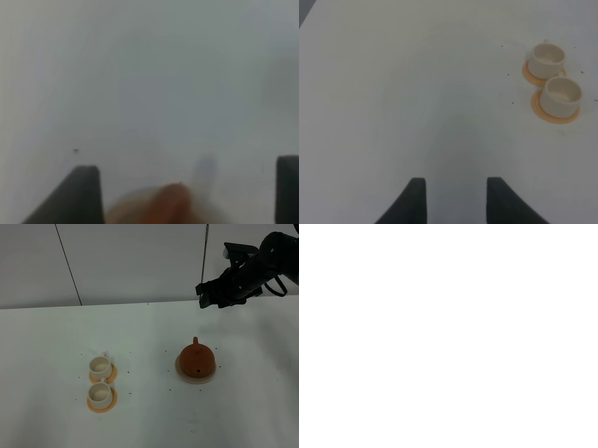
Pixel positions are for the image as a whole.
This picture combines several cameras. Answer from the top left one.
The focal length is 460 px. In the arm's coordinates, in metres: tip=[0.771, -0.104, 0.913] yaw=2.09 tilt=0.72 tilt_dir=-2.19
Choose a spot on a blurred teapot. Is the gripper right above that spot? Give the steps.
Blurred teapot: pixel (167, 218)
Where the gripper would land: (256, 178)
Offset right in the picture ≈ -0.055 m
Offset up in the picture ≈ -0.023 m
Picture right, in the arm's axes = (cos(yaw), sin(yaw)) = (cos(2.09), sin(2.09)) = (-0.496, 0.868)
Picture up, in the arm's axes = (-sin(yaw), cos(yaw)) = (-0.868, -0.496)
Move = offset right × picture right + offset up × picture up = -0.055 × (-0.496, 0.868) + (-0.023) × (-0.868, -0.496) = (0.047, -0.036) m
Target = tip + move = (0.771, -0.104) + (0.047, -0.036) = (0.818, -0.140) m
Length of the move = √(0.047² + (-0.036)²) = 0.059 m
Lined up (within 0.02 m)? 0.059 ≥ 0.02, so no
